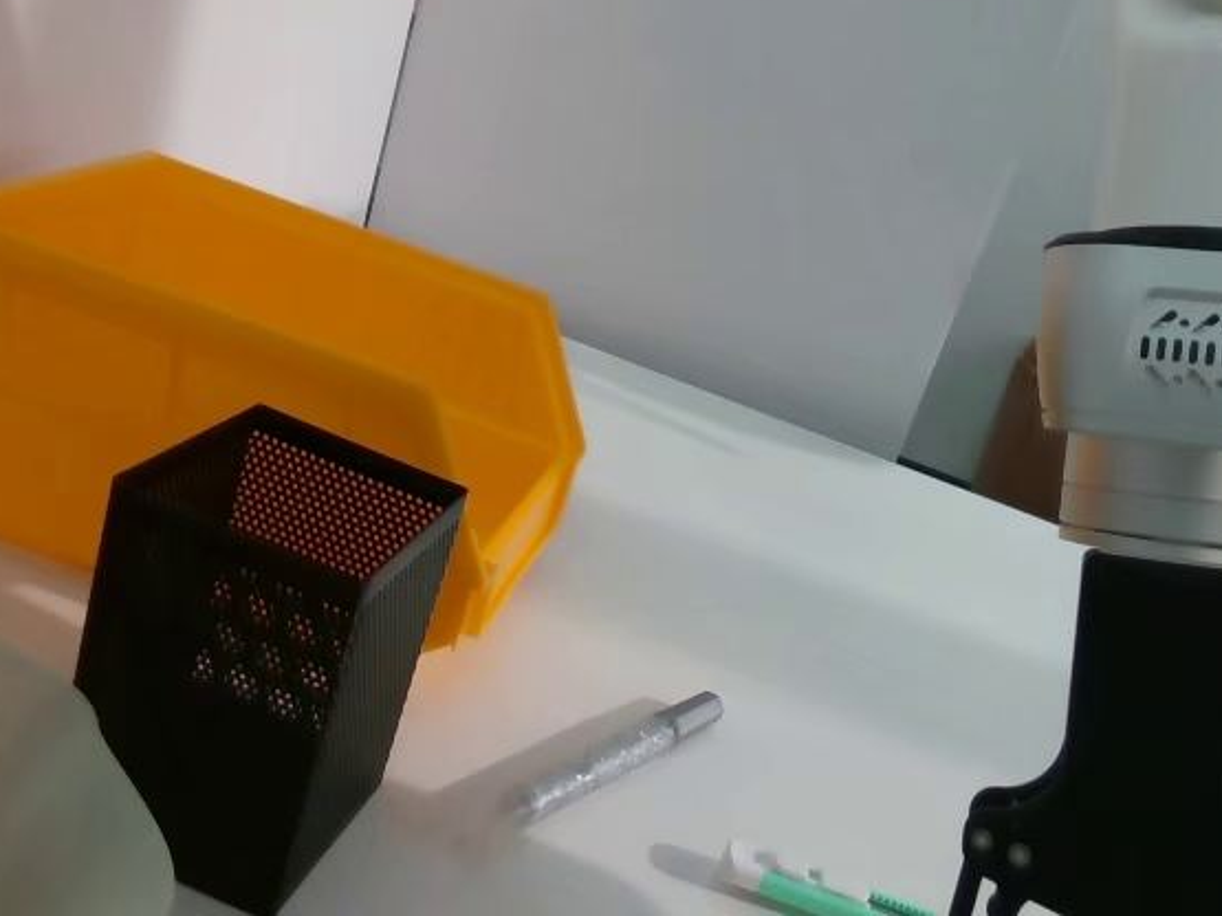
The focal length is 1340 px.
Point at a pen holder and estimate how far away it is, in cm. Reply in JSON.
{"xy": [271, 562], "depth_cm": 33.7}
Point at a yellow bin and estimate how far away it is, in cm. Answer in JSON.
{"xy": [164, 298], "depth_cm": 44.1}
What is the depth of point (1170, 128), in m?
0.367
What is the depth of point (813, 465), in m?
0.795
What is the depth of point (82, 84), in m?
0.584
